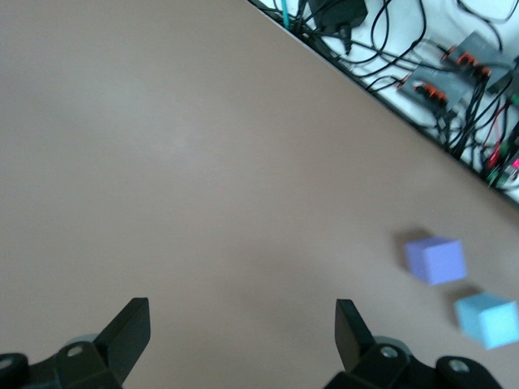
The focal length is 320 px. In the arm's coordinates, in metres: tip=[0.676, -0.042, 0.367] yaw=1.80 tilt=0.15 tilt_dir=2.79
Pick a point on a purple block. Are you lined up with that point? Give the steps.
Purple block: at (435, 257)
Going straight down, the gripper lands at: (238, 243)
Error right in the picture ≈ 0.311 m
Error up in the picture ≈ -0.026 m
Picture right, in the arm's axes = (cos(yaw), sin(yaw)) = (cos(1.80), sin(1.80)) = (-0.227, 0.974)
Picture up, in the arm's axes = (-sin(yaw), cos(yaw)) = (-0.974, -0.227)
Move = error right × picture right + error up × picture up = 0.311 × (-0.227, 0.974) + (-0.026) × (-0.974, -0.227) = (-0.045, 0.309) m
New position = tip + move = (0.676, -0.042) + (-0.045, 0.309) = (0.631, 0.267) m
Distance to move = √((-0.045)² + 0.309²) = 0.312 m
Lined up (within 0.02 m)? 0.312 ≥ 0.02, so no
